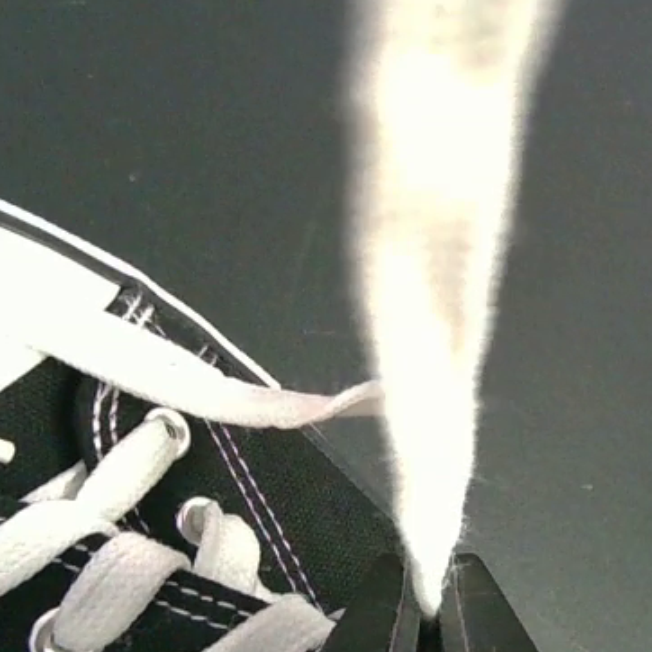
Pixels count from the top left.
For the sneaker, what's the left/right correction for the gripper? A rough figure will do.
4cm to the left
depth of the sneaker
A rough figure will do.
10cm
